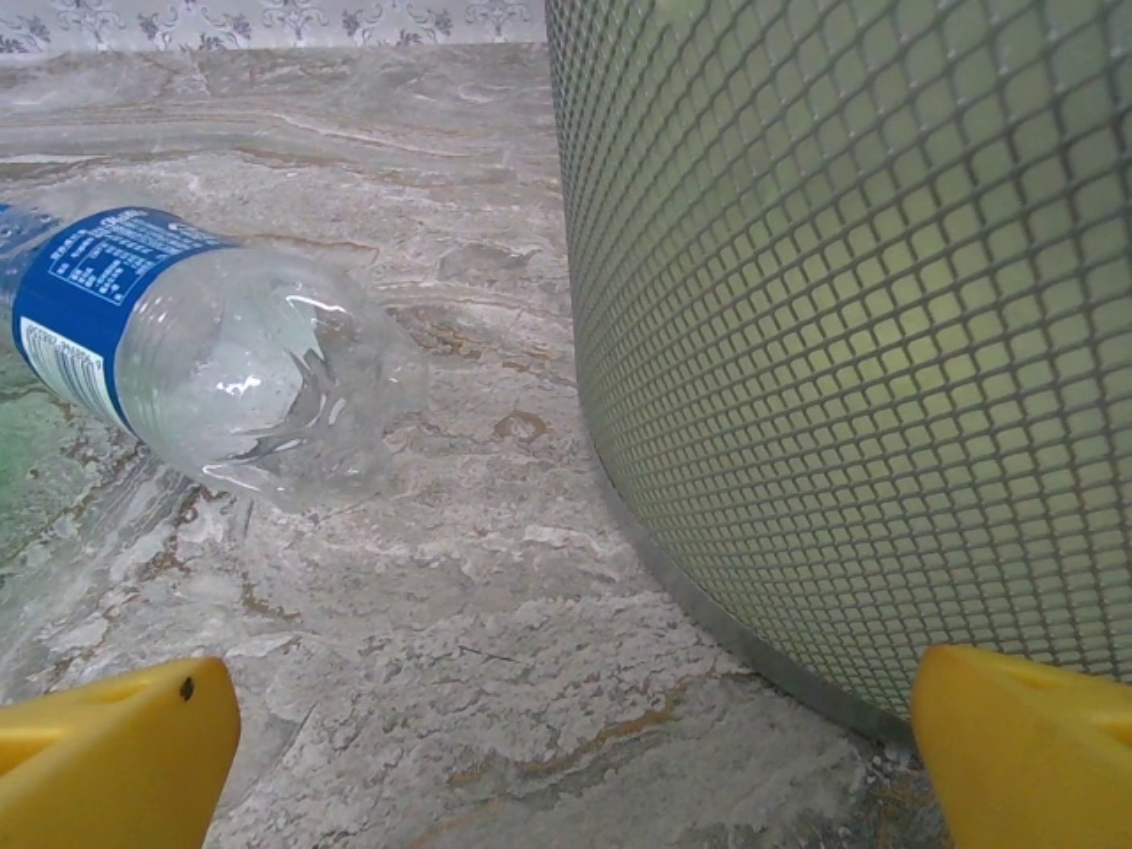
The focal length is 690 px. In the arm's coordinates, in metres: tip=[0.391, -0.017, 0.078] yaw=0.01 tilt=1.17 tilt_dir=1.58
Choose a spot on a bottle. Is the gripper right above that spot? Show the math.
Bottle: pixel (241, 358)
Going straight down, the gripper lands at: (577, 801)
Error right in the picture ≈ -0.068 m
Error up in the picture ≈ 0.071 m
Picture right, in the arm's axes = (cos(yaw), sin(yaw)) = (cos(0.01), sin(0.01)) = (1.000, 0.010)
Picture up, in the arm's axes = (-sin(yaw), cos(yaw)) = (-0.010, 1.000)
Move = error right × picture right + error up × picture up = -0.068 × (1.000, 0.010) + 0.071 × (-0.010, 1.000) = (-0.069, 0.070) m
Target = tip + move = (0.391, -0.017) + (-0.069, 0.070) = (0.322, 0.053) m
Distance to move = √((-0.069)² + 0.070²) = 0.098 m
Lined up (within 0.02 m)? 0.098 ≥ 0.02, so no
